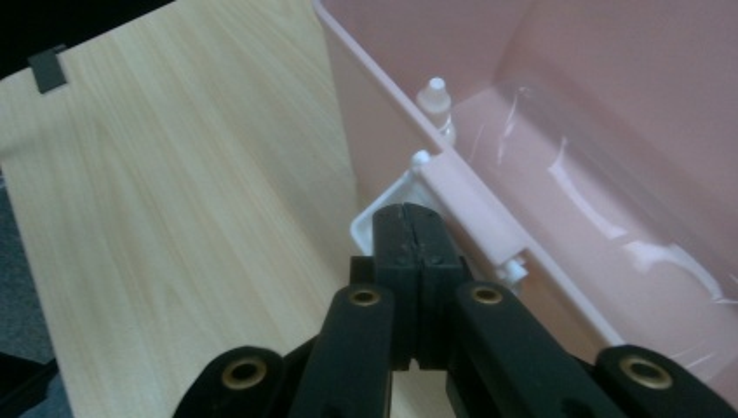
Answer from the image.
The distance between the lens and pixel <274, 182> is 246mm.
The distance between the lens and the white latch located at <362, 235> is 98mm.
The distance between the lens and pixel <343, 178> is 243mm.
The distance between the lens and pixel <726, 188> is 190mm.
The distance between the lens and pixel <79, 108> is 284mm.
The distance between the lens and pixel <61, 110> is 284mm.
